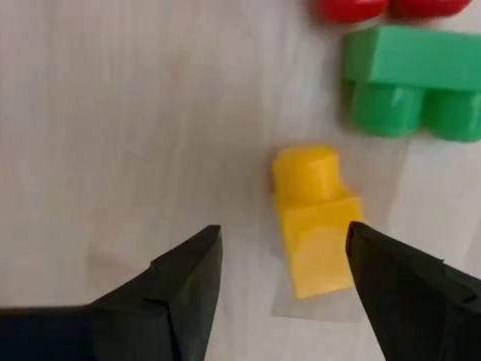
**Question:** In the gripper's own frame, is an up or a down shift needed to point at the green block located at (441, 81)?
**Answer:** up

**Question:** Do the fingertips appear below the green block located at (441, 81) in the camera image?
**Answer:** yes

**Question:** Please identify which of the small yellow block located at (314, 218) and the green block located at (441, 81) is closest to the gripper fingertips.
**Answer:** small yellow block

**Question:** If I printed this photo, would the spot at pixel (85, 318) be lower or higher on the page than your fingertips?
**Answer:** lower

